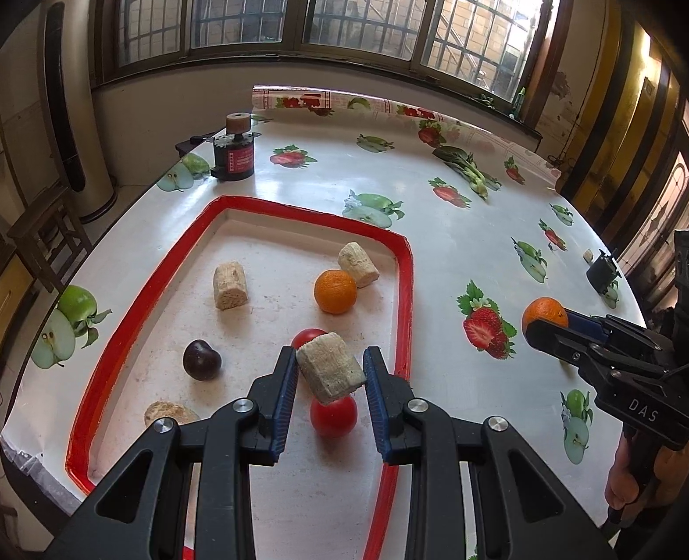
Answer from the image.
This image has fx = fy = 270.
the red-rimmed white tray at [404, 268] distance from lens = 25.0 centimetres
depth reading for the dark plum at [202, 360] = 15.4 centimetres
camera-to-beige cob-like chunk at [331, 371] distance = 10.7 centimetres
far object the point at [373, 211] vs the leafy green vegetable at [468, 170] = the leafy green vegetable at [468, 170]
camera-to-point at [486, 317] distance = 25.6 centimetres
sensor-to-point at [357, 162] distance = 42.7 centimetres
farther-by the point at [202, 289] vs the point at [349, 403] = 6.2 centimetres
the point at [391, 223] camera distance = 32.5 centimetres
